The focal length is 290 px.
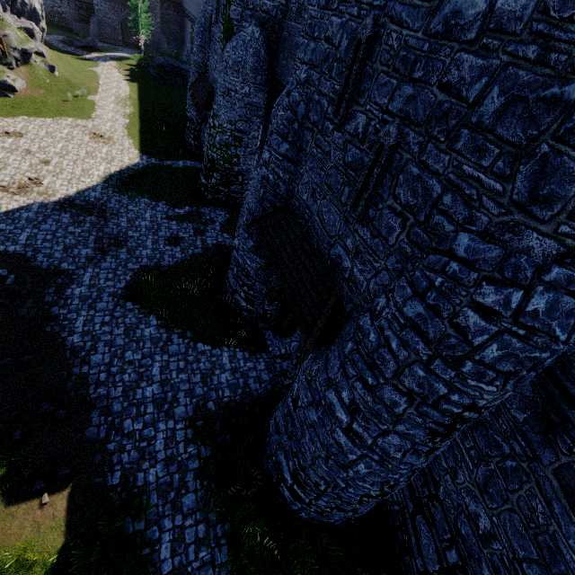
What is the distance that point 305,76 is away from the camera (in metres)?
8.73

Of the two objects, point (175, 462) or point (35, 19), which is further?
point (35, 19)

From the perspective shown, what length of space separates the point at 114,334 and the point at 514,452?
1352cm

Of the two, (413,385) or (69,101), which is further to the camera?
(69,101)

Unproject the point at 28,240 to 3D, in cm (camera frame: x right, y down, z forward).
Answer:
(-1269, -231, 1408)

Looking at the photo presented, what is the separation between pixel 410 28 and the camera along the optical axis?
5.30 m

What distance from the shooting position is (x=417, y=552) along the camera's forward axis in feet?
27.9

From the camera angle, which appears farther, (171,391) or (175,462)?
(171,391)

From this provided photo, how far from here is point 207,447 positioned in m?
9.97

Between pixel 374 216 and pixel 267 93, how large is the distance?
17009mm

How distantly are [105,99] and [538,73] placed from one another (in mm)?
38339

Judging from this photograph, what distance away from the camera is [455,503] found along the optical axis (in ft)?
24.4

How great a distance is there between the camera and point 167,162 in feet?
79.2

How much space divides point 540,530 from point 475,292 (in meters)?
5.26

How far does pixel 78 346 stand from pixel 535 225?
1400 centimetres

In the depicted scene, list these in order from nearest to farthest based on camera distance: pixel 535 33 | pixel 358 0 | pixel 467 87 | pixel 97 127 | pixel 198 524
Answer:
pixel 535 33, pixel 467 87, pixel 358 0, pixel 198 524, pixel 97 127

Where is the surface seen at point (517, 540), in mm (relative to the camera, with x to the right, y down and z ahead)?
(4762, 5227, 5941)

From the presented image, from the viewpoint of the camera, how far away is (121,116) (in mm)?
27891

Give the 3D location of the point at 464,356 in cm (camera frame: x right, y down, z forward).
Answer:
(281, 109, 457)

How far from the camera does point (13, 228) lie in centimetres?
1430

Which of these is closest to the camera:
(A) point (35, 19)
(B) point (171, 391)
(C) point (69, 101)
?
(B) point (171, 391)

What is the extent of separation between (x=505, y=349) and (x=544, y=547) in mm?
4635

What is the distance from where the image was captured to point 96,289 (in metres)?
13.4
